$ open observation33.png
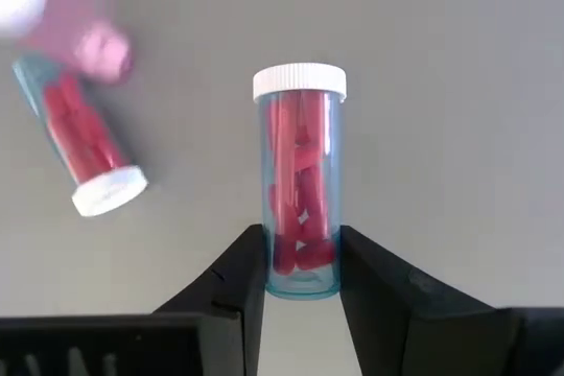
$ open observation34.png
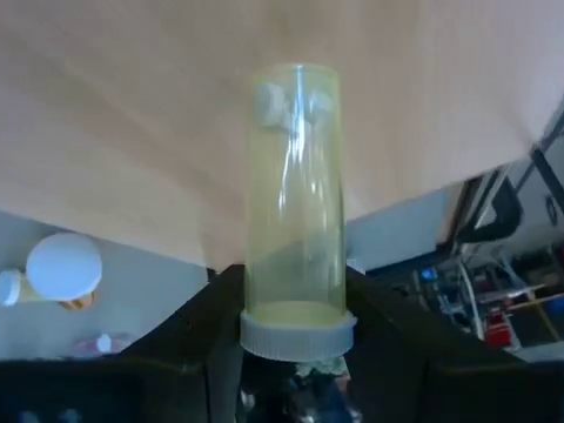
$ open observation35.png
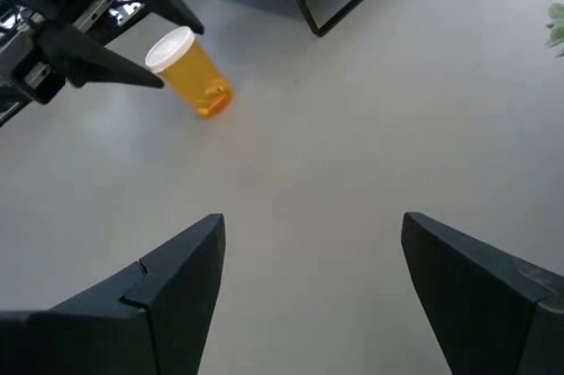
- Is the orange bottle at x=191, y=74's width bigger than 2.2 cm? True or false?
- True.
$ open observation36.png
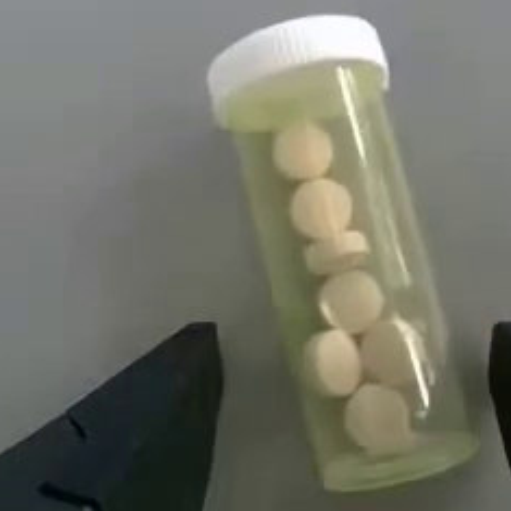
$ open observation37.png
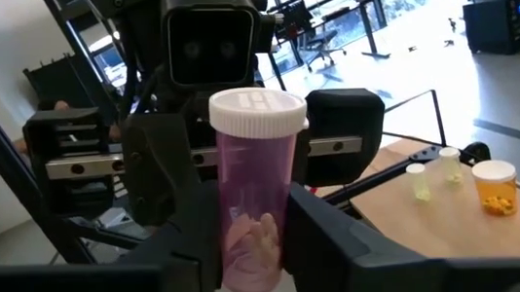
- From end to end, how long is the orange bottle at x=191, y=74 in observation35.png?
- 7.3 cm.
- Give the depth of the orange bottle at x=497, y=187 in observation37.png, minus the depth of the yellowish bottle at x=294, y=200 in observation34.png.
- 33.3 cm.
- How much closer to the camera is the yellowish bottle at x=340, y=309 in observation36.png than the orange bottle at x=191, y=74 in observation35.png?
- 18.8 cm.
